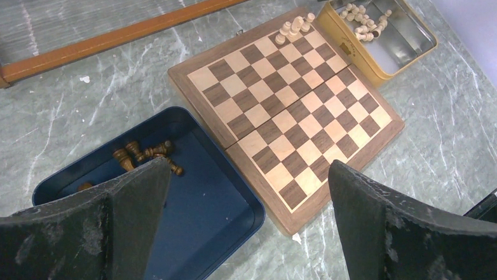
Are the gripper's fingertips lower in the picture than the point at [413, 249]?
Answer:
no
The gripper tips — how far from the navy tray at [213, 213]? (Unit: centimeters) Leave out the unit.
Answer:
23.6
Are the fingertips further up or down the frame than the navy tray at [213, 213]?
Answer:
up
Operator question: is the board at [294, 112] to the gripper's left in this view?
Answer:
no
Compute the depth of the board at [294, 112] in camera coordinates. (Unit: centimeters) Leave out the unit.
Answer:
42.4
